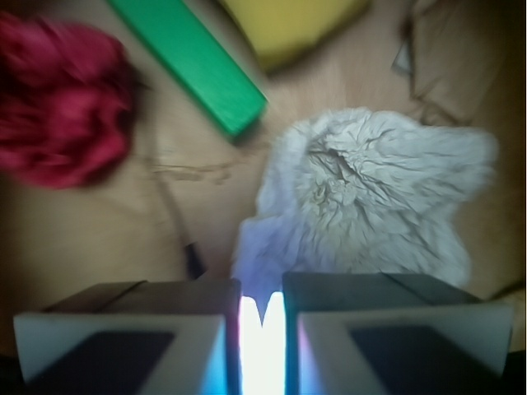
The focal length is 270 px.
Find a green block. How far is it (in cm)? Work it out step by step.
Pixel: (167, 26)
Endpoints: (169, 71), (210, 34)
Span in the image = √((210 − 169)² + (71 − 34)²) = 55 px
Real span ≈ 1.5 cm
Depth = focal length × real span ÷ span in the image = 270 × 1.5 ÷ 55 = 7.4 cm
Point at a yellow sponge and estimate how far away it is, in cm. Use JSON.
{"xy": [282, 29], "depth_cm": 7.5}
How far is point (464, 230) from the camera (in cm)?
10.7
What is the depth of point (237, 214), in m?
0.110
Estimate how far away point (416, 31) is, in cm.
8.8
